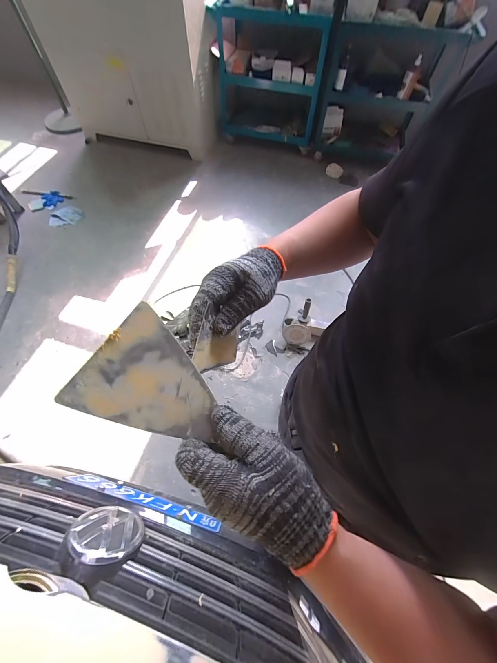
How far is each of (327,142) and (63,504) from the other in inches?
96.82

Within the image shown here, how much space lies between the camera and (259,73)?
1.84 meters

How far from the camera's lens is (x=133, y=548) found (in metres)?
0.55

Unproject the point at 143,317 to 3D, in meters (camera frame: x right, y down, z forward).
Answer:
(-0.082, -0.011, 0.213)

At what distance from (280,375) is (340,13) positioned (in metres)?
1.85

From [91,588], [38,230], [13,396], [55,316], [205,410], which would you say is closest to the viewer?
[205,410]

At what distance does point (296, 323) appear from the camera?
4.788 feet

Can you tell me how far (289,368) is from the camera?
139.8 cm

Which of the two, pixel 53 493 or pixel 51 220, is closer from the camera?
pixel 53 493

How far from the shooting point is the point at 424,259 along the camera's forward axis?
0.721ft

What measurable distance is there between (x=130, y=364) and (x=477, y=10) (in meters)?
2.20

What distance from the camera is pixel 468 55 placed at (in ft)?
4.51

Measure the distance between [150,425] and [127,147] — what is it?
280.8cm

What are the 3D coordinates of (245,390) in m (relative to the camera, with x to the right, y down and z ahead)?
(-0.013, 0.287, 1.330)

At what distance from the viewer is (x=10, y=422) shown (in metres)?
1.25

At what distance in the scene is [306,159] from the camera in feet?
6.83

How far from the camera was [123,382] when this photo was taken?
0.685ft

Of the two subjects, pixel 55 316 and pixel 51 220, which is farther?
pixel 51 220

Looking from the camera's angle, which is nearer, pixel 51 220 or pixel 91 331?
pixel 91 331

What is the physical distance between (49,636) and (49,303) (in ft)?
5.31

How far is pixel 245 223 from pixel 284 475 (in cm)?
188.2

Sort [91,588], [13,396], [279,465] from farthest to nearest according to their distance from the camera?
[13,396] → [91,588] → [279,465]

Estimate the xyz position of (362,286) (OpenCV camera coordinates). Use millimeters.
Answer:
(118, -46, 282)
